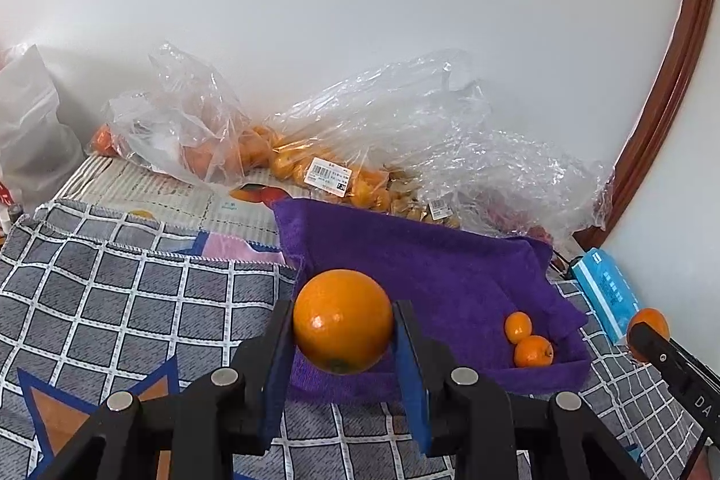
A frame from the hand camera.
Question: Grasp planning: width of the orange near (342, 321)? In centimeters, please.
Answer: Width-wise, the orange near (342, 321) comes in at 3.1 cm.

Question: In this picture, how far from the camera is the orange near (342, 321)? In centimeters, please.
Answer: The distance between the lens and the orange near (342, 321) is 9.9 cm.

